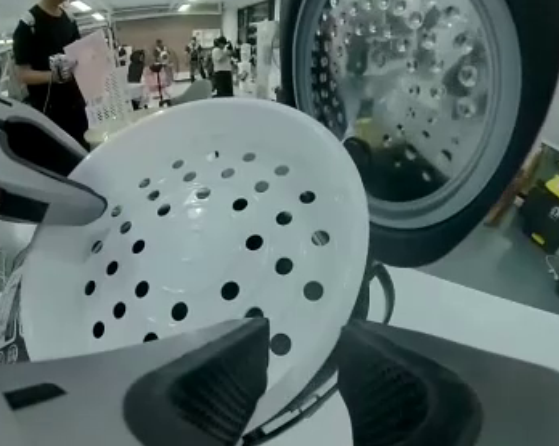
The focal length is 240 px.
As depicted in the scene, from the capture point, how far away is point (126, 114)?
3.786 ft

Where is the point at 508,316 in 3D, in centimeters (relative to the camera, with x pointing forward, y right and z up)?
(34.2, 43.4, -19.6)

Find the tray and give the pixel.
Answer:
(198,243)

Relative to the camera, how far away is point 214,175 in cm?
17.6

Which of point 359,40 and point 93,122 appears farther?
point 93,122

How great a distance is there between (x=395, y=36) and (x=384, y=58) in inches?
0.74

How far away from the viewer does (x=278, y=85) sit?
4109 millimetres

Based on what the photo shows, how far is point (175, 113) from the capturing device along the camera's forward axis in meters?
0.162

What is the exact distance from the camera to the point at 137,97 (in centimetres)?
218.3

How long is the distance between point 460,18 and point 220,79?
5.017 meters

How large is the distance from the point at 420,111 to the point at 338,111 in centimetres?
9.6

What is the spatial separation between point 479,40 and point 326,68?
0.485 feet

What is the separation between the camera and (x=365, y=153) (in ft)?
0.647

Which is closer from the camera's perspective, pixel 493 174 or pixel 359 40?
pixel 493 174

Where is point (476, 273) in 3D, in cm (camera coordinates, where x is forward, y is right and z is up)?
(133.8, 131.8, -37.6)

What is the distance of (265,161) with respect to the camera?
165 millimetres

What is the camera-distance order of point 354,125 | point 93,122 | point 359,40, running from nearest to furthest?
point 359,40 → point 354,125 → point 93,122

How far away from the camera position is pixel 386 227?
0.187 m
